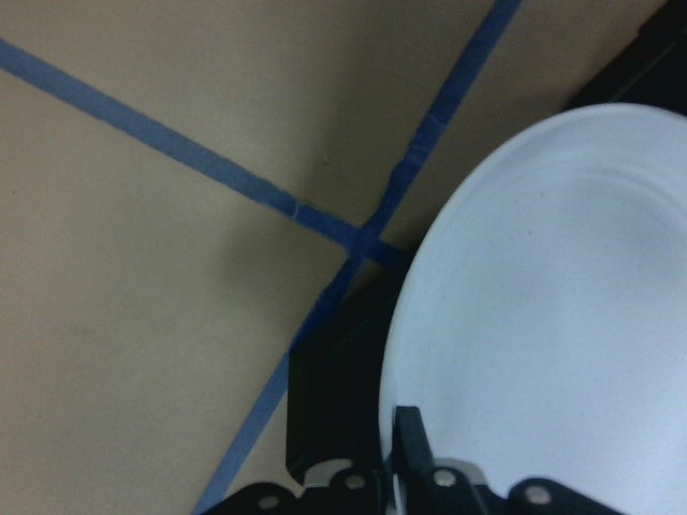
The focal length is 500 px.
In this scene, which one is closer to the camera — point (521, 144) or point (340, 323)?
point (521, 144)

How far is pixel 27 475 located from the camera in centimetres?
23.0

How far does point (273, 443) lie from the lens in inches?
9.40

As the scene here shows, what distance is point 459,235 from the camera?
0.577 feet

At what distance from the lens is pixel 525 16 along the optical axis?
0.189 meters

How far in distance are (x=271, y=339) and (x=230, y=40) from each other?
0.123 metres

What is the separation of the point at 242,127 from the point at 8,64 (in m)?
0.084

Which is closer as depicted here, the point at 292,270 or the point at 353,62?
the point at 353,62

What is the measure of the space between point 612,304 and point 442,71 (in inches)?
4.37

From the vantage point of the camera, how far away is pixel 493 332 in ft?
0.616

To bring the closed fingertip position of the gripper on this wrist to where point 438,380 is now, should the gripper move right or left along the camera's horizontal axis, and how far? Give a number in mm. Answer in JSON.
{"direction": "right", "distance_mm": 22}

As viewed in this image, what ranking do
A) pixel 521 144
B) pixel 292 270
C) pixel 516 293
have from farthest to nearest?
pixel 292 270 → pixel 516 293 → pixel 521 144

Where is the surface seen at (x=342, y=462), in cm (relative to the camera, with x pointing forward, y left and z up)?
(12.5, 0.1, -5.1)

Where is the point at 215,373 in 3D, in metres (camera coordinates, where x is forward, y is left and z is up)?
(0.224, 0.059, -0.051)

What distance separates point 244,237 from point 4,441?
145 millimetres

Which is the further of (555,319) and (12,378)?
(12,378)

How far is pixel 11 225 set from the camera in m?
0.195

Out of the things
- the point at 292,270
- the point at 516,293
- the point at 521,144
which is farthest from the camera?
the point at 292,270

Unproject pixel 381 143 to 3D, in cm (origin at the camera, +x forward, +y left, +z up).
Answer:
(19.9, -1.4, 4.7)

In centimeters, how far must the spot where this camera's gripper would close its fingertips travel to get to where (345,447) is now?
3.0

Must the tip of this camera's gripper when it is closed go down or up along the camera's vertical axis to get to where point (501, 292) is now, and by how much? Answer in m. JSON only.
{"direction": "up", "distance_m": 0.045}

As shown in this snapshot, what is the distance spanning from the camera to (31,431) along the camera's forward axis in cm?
22.3

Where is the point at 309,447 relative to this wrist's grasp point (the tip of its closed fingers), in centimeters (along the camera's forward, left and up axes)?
(2.3, 2.6, -1.2)

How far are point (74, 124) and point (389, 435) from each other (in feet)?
0.520

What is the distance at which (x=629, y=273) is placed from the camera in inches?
7.48

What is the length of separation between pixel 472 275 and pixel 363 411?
0.223 ft

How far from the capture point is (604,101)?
19.0 cm
